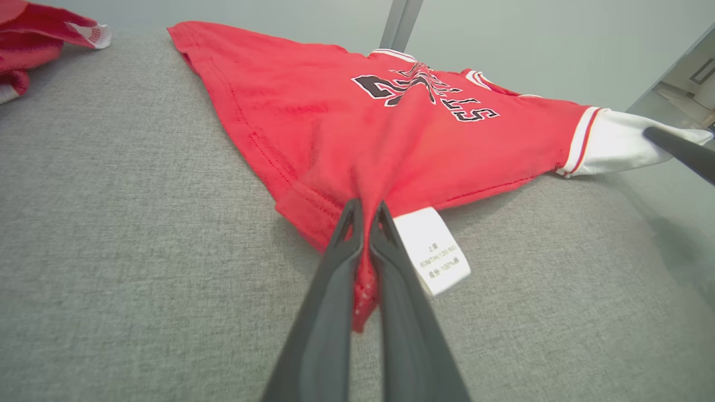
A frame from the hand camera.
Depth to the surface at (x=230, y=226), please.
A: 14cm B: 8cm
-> A
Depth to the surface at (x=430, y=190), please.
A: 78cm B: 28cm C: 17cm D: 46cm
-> C
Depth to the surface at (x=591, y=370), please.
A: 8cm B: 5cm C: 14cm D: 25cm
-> C
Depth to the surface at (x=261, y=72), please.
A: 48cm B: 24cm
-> B
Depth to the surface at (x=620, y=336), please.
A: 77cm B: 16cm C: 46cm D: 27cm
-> B
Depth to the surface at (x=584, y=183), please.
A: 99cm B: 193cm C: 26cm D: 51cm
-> C
